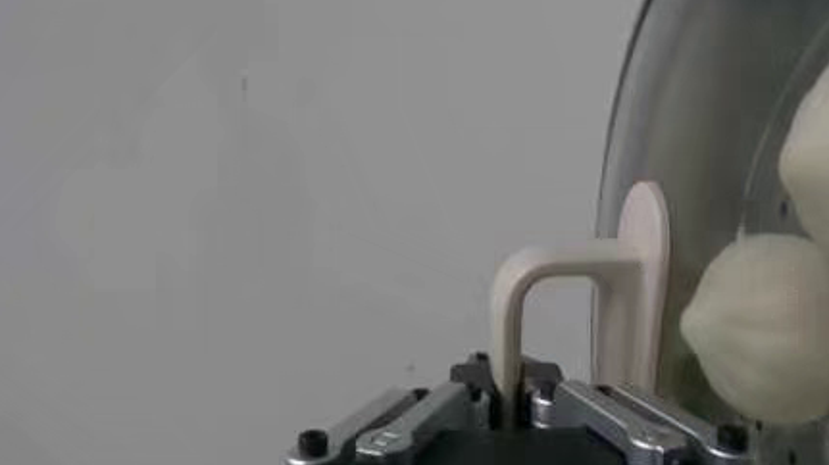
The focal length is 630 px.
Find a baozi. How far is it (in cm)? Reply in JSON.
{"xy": [764, 319], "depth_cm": 24.0}
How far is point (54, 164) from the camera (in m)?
0.492
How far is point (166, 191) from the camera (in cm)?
50.1
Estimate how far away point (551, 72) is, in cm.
51.0
